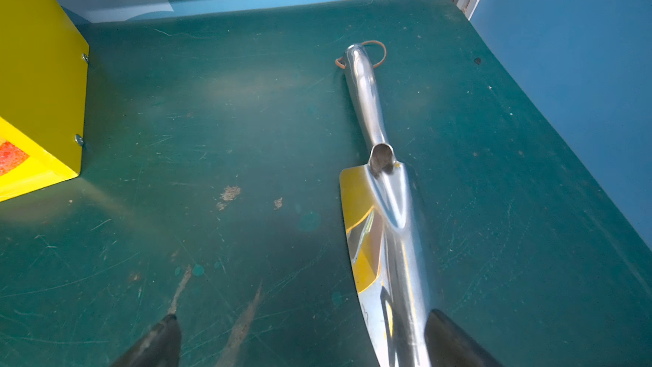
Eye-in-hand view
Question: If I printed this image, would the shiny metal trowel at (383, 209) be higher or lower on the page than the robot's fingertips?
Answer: Higher.

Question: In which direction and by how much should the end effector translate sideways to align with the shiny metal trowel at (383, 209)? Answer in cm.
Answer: 6.2 cm to the right.

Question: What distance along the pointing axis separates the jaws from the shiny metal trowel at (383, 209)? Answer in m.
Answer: 0.086 m.

